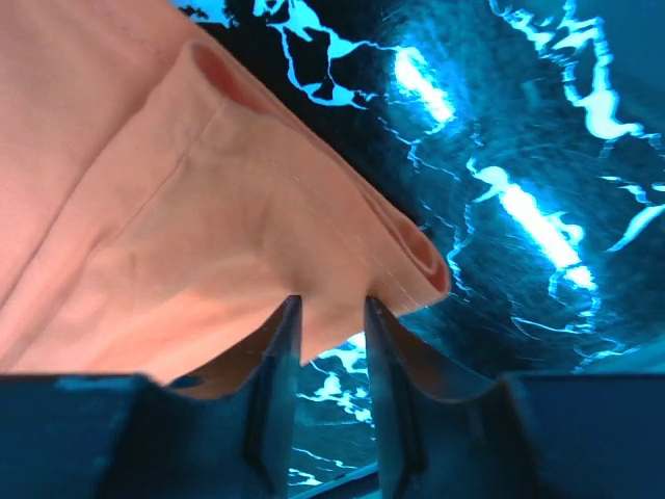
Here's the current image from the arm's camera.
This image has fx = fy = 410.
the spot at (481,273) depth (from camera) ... 15.7 centimetres
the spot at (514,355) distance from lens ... 19.5 centimetres
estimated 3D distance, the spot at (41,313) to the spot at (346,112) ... 12.9 centimetres
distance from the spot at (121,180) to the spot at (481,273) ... 12.9 centimetres
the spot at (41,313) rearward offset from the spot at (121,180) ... 2.6 centimetres
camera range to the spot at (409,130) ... 11.7 centimetres
